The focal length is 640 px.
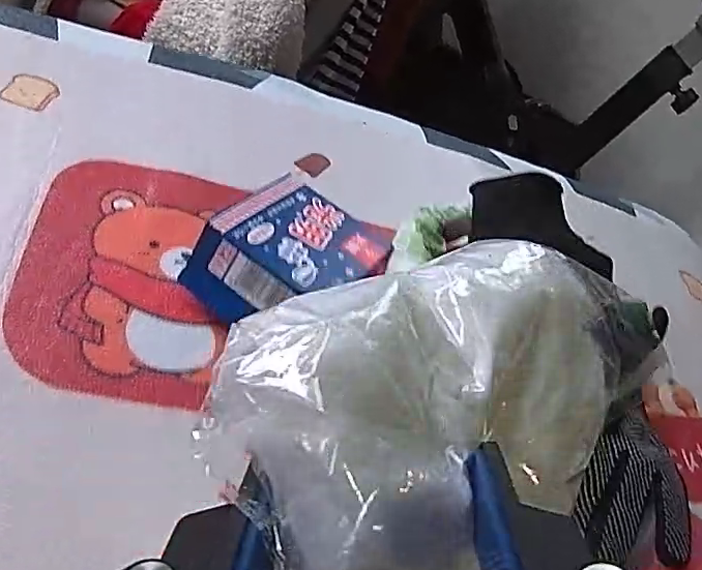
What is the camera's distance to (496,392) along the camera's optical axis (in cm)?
13.0

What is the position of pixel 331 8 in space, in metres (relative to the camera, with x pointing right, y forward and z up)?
(-0.023, 0.678, 0.314)

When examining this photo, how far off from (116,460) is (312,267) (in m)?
0.14

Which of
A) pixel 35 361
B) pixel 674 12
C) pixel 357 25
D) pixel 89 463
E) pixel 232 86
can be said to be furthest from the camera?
pixel 674 12

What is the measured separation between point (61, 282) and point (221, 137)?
0.19m

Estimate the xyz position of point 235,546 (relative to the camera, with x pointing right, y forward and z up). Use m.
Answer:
(-0.018, 0.089, -0.039)

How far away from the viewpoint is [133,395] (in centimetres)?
27.8

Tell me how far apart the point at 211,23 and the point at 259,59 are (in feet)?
0.28

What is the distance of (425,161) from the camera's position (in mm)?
552

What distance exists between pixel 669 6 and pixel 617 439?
1139 mm

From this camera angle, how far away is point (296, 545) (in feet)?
0.36

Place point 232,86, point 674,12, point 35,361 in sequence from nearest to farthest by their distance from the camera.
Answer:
point 35,361, point 232,86, point 674,12

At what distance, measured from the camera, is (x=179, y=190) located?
1.281 ft

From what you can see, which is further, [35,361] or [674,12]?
[674,12]

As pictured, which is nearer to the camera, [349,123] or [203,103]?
[203,103]

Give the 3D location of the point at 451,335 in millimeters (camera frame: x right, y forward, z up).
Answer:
(21, 134, -11)

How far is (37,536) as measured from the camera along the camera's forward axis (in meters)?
0.21

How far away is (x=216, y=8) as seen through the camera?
2.195 ft

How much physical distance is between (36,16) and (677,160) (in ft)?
3.96

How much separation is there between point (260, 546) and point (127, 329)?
0.760 feet

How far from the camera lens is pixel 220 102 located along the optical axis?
1.594 feet

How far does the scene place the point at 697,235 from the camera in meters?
1.23

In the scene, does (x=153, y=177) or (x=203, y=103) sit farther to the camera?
(x=203, y=103)
